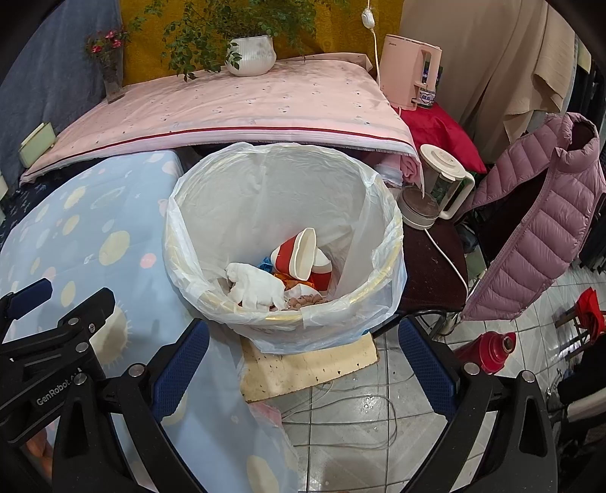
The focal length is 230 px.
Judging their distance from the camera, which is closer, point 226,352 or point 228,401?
point 228,401

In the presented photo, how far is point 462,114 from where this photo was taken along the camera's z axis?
2.404 feet

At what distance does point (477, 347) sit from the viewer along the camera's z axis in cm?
59.1

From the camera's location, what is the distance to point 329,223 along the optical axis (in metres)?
0.366

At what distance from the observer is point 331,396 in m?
0.758

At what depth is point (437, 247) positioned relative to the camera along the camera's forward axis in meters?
0.576

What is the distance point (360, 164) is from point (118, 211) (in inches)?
13.15

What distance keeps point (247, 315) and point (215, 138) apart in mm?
300

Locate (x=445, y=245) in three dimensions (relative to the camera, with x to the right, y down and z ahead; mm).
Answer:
(404, -26, 587)

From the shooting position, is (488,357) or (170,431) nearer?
(170,431)

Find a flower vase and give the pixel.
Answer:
(110, 72)

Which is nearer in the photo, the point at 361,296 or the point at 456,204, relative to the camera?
the point at 361,296

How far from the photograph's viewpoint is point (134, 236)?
0.222 meters

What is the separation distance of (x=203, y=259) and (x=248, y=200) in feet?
0.376

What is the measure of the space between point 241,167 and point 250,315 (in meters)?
0.220

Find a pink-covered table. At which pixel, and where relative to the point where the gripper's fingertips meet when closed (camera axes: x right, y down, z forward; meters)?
[264,102], offset (-0.078, -0.333, 0.253)

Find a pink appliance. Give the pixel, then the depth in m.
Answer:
[409,72], 0.473 m

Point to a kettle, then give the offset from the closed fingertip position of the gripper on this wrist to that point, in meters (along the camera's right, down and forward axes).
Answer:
(439, 182), offset (0.337, -0.219, 0.370)

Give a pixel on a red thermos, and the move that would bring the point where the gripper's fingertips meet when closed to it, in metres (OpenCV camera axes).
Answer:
(488, 348), offset (0.609, 0.273, 0.424)

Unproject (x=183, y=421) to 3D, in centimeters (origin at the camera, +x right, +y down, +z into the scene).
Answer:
(-8.9, 12.3, 12.4)

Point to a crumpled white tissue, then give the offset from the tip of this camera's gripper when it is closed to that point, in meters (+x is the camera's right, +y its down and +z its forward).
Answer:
(257,288), offset (-0.072, 0.013, 0.219)

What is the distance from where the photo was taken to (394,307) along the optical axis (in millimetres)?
221

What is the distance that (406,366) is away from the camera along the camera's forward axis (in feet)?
2.671
